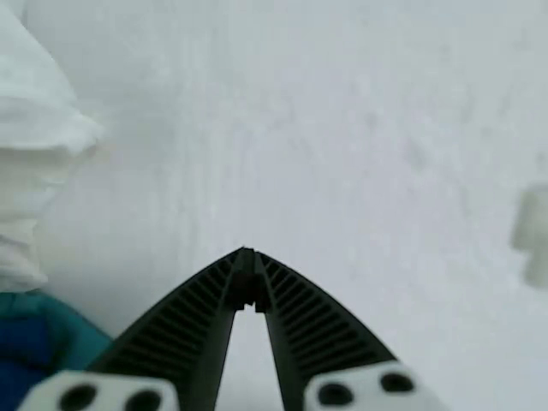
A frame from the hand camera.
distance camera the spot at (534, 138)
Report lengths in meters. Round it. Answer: About 0.18 m
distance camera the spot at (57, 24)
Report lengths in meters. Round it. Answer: About 0.17 m
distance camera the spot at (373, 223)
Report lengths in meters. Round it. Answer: About 0.19 m
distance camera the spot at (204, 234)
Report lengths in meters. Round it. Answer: About 0.20 m
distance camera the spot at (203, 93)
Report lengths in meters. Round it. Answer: About 0.18 m
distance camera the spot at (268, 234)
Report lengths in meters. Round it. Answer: About 0.20 m
